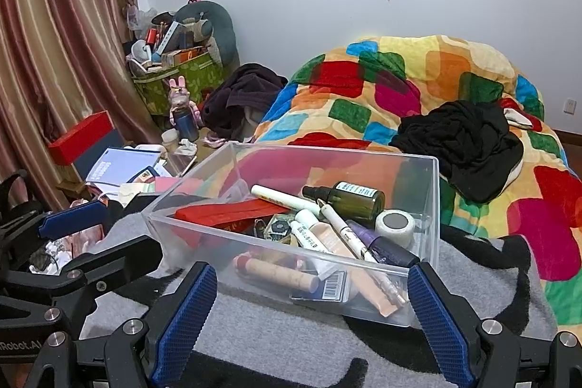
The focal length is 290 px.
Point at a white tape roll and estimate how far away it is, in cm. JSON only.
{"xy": [396, 224], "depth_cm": 27.6}
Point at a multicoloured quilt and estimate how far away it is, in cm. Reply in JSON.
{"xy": [348, 98], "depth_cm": 75.5}
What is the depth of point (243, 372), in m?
0.189
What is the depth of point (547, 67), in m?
1.175
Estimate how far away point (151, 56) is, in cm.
161.2
